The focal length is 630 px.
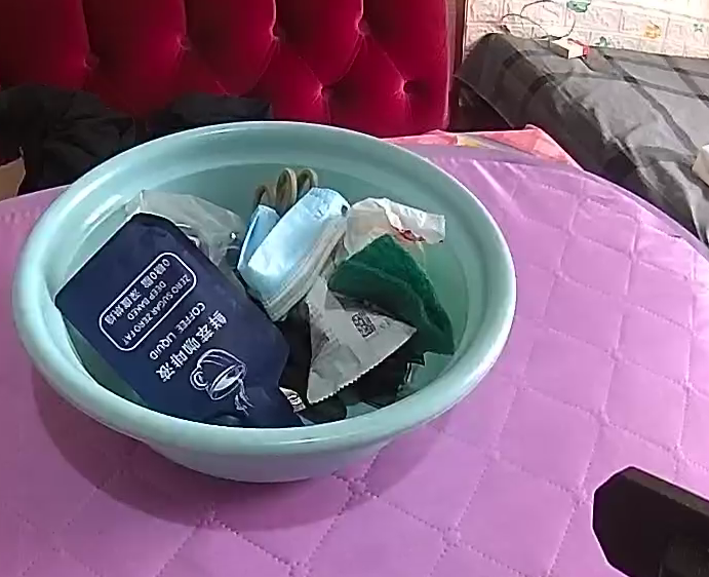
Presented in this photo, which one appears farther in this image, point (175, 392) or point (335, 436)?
point (175, 392)

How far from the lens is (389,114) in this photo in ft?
4.289

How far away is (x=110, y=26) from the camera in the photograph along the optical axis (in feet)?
3.439

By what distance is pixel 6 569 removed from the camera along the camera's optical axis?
0.878 feet

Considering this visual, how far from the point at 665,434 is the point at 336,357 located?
0.226m

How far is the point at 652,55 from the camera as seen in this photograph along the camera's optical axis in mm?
1585

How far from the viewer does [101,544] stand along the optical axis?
0.951 ft

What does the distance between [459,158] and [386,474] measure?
1.167ft

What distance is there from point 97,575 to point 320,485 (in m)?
0.130

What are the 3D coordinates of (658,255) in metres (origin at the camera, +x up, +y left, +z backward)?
(0.040, -0.269, -0.511)

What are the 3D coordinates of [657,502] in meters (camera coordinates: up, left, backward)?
(-0.032, -0.053, -0.094)

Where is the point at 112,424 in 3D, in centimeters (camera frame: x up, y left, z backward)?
(-5.5, 10.0, -24.2)

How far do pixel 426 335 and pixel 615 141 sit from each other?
1006 mm

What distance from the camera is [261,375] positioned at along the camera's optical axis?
0.322 m

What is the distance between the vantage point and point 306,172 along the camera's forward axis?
418 mm

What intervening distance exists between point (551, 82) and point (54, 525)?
1.313m

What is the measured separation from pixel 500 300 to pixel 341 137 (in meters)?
0.178

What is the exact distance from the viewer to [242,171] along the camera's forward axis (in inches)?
17.21

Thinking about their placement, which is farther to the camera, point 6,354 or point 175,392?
point 6,354

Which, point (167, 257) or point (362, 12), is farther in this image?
point (362, 12)

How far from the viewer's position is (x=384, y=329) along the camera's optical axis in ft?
1.135

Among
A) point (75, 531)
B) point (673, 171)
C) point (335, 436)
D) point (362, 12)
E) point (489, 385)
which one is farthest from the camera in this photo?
point (362, 12)

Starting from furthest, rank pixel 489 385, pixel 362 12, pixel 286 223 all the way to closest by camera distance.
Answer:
pixel 362 12
pixel 489 385
pixel 286 223
